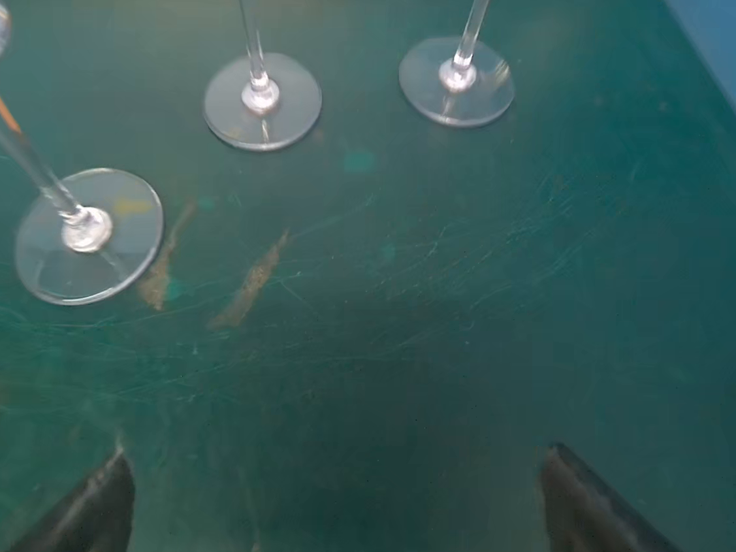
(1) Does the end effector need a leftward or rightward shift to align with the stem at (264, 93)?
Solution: left
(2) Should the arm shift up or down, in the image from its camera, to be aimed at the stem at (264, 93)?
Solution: up
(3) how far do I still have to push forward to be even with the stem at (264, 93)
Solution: 207 millimetres
